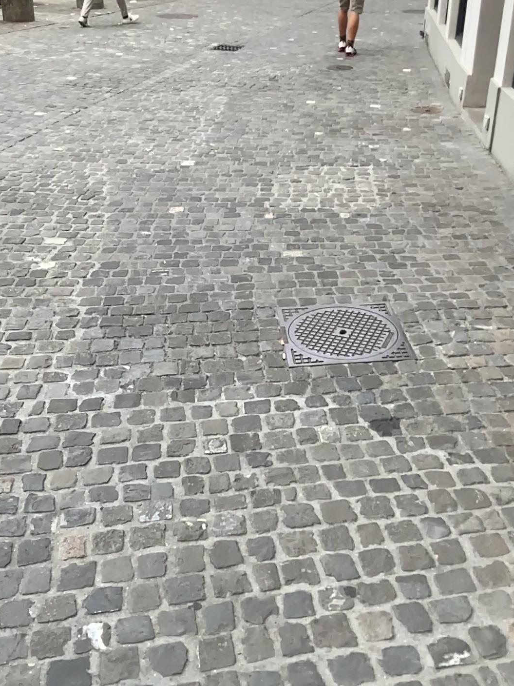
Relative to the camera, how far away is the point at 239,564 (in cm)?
211

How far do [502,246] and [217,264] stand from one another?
1508 millimetres

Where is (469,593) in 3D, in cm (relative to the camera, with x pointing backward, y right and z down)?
(-200, 54, 64)

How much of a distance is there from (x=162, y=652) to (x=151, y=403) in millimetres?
1094

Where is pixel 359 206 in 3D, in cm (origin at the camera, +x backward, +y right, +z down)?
(-462, 62, -82)

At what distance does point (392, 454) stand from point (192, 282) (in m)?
1.55

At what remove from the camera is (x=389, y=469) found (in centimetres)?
246

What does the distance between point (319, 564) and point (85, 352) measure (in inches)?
57.7

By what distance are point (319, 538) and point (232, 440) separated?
1.79 ft

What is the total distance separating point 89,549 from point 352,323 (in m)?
1.61

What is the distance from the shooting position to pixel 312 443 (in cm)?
259

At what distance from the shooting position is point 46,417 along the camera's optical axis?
2738mm

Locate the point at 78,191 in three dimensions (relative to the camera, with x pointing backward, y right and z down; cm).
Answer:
(-490, -113, -96)

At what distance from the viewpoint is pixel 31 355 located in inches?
123

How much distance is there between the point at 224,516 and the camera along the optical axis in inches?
89.6

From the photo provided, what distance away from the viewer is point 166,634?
1910 millimetres

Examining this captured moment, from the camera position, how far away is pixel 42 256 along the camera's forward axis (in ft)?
13.1

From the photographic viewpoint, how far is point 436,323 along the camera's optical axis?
3.33m
